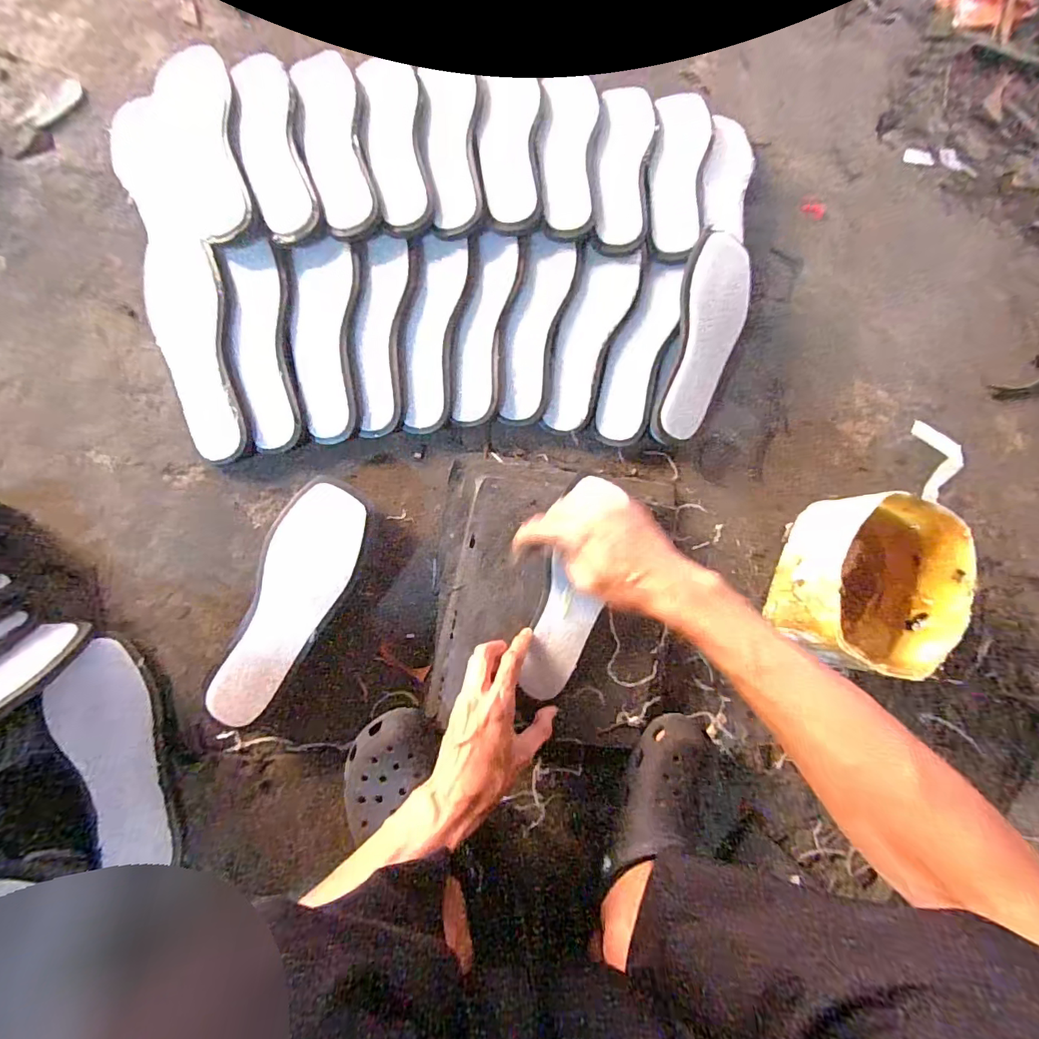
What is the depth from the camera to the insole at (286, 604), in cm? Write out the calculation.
Opposite edges: (340, 484), (237, 728)
Actual size across the line of sight ≈ 26.6 cm
Size in the image = sqrt((340 - 237)^2 + (728 - 484)^2) = 265 px
Focal length ≈ 460 px
Distance = focal length * actual size / size in the image = 460 * 26.6 / 265 = 46.2 cm
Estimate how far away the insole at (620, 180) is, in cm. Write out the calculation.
Opposite edges: (630, 86), (613, 253)
Actual size across the line of sight ≈ 20.9 cm
Size in the image = sqrt((630 - 613)^2 + (253 - 86)^2) = 168 px
Distance = focal length * actual size / size in the image = 460 * 20.9 / 168 = 57.2 cm
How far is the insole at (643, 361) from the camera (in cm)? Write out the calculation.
Opposite edges: (667, 263), (609, 445)
Actual size across the line of sight ≈ 23.2 cm
Size in the image = sqrt((667 - 609)^2 + (445 - 263)^2) = 191 px
Distance = focal length * actual size / size in the image = 460 * 23.2 / 191 = 55.9 cm
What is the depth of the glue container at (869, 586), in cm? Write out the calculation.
Opposite edges: (768, 589), (976, 589)
Actual size across the line of sight ≈ 23.5 cm
Size in the image = 976 - 768 = 208 px
Distance = focal length * actual size / size in the image = 460 * 23.5 / 208 = 52.0 cm
